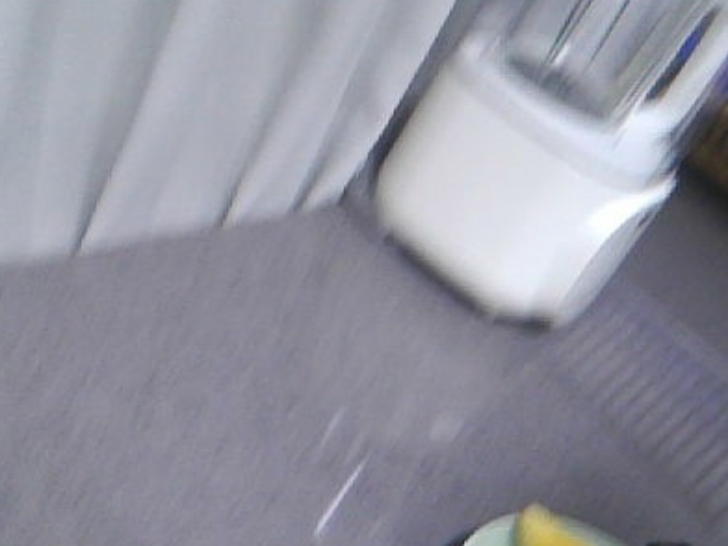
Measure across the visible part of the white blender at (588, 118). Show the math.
True size ~ 19.2 cm
Edges: (471, 35), (672, 178)
Size in pixels = sqrt((672 - 471)**2 + (178 - 35)**2) = 247 px
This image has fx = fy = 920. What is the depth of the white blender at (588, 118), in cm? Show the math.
Depth = focal length * true size / size in pixels = 920 * 19.2 / 247 = 71.5 cm
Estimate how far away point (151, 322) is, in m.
0.584
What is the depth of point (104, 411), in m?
0.515
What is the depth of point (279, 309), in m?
0.654
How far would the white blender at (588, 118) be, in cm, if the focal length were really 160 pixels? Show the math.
Depth = focal length * true size / size in pixels = 160 * 19.2 / 247 = 12.4 cm
